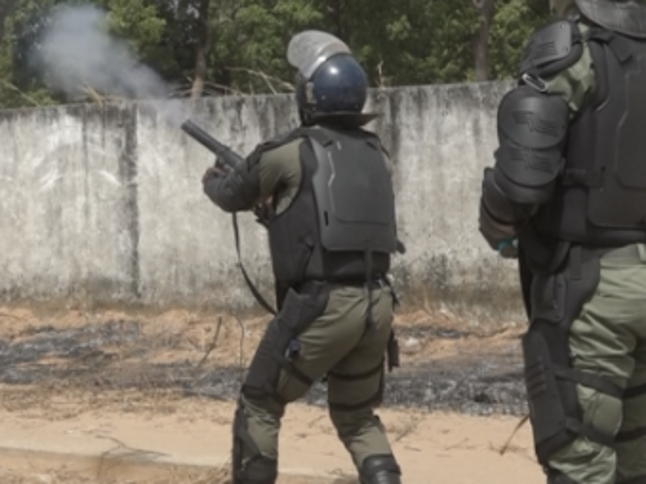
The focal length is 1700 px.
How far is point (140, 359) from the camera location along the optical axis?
13.2m

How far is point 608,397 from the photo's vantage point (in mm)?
4705

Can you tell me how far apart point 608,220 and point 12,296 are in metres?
11.4

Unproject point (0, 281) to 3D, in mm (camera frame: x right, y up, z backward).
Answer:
(-2982, -362, -15556)

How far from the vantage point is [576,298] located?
15.5 ft

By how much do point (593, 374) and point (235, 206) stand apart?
215cm

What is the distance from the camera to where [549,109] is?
4637 mm

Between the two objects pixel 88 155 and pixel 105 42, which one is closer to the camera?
pixel 88 155

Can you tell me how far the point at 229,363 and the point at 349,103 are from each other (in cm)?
642

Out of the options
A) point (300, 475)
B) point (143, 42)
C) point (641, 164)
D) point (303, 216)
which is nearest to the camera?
point (641, 164)

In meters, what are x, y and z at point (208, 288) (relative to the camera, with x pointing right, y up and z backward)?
(-0.97, -0.40, -14.33)

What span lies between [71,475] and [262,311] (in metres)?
5.24

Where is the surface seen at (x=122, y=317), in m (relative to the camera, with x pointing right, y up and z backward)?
(-1.75, -0.66, -14.73)

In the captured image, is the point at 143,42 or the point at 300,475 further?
the point at 143,42

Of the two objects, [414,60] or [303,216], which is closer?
[303,216]

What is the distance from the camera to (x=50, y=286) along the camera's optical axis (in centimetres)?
1528

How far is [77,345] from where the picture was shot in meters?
13.9

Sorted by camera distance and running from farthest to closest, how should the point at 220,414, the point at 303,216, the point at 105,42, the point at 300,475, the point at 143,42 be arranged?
the point at 143,42 > the point at 105,42 > the point at 220,414 > the point at 300,475 > the point at 303,216

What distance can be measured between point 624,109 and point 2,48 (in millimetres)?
21057

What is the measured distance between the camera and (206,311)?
14.3 meters

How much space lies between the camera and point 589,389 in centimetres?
469

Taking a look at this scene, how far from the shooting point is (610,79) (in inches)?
185

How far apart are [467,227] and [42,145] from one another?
4280mm
